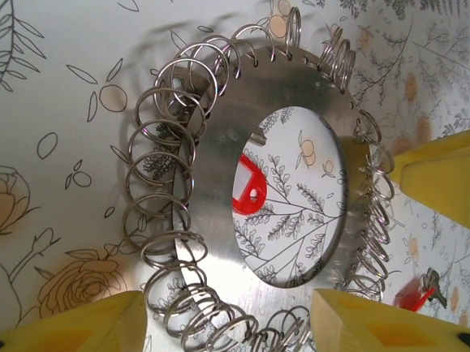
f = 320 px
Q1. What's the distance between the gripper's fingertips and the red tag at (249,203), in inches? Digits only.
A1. 2.1

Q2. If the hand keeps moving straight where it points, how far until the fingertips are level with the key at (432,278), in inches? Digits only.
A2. 5.1

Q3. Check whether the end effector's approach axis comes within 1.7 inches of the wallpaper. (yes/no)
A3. no

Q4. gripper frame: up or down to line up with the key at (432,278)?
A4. down

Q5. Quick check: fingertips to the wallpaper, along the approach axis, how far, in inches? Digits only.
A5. 1.2

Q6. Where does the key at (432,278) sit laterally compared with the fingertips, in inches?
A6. right by 6.7

